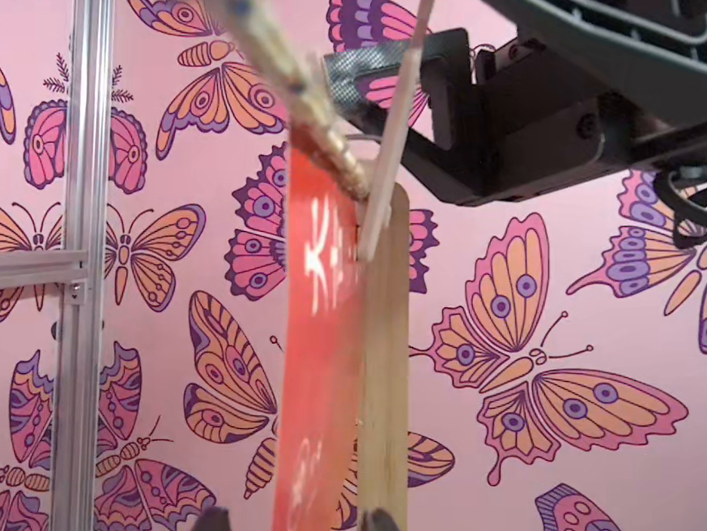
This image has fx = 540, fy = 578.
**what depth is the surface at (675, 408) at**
Along the camera's viewing axis, the surface at (675, 408) is 571 millimeters out.

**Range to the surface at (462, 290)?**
The range from the camera to the surface at (462, 290) is 588 millimeters.

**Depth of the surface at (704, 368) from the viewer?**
Looking through the camera, the surface at (704, 368) is about 566 millimeters away.

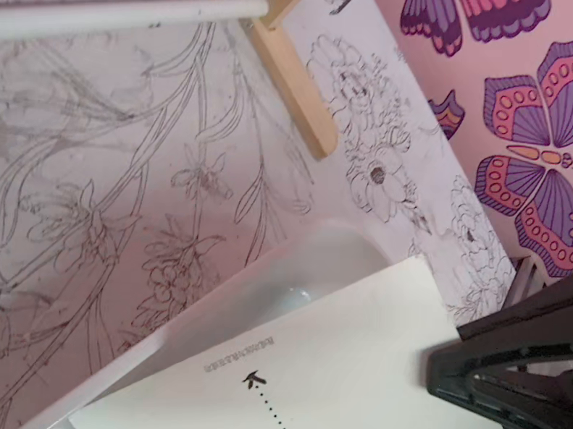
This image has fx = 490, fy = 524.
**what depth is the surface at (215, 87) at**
Along the camera's viewing axis, the surface at (215, 87) is 352 millimeters out.

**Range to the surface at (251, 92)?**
The range from the camera to the surface at (251, 92) is 372 millimeters.

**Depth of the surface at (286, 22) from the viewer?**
Looking through the camera, the surface at (286, 22) is about 430 millimeters away.

